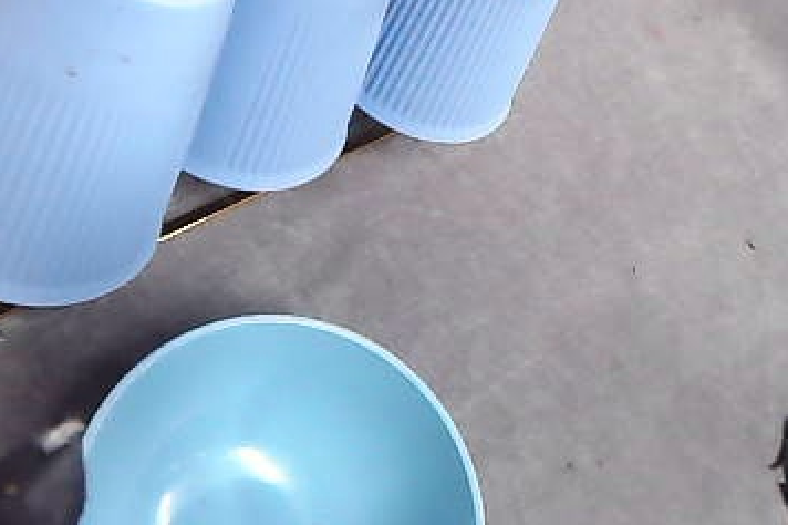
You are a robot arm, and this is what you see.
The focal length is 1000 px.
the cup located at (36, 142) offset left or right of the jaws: left 101 mm
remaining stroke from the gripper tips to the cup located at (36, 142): 139 mm
